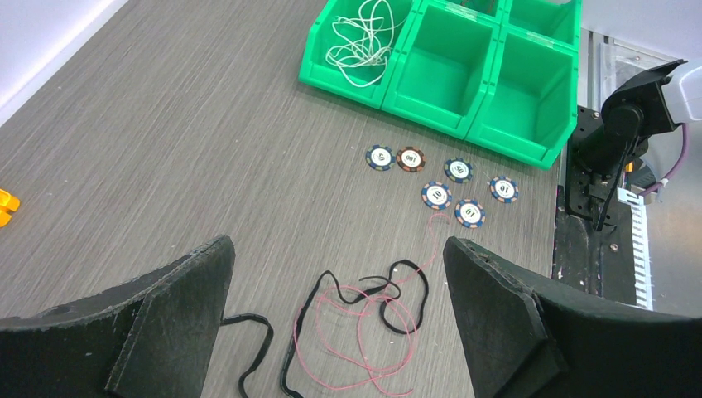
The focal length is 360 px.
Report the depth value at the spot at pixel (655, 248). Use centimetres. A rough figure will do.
48cm.
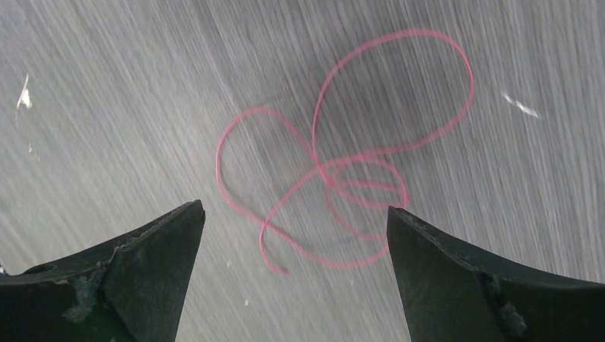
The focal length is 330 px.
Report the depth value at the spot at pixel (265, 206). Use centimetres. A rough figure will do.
21cm.
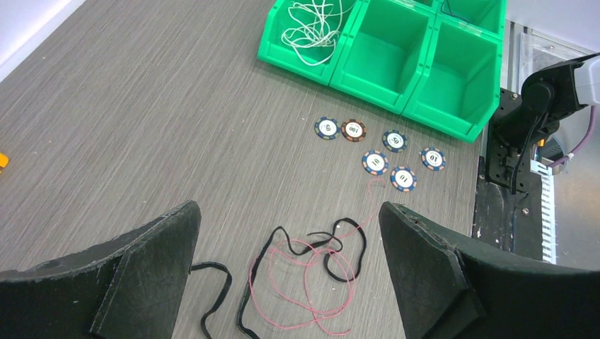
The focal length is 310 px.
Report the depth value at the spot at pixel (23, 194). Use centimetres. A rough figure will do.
37cm.
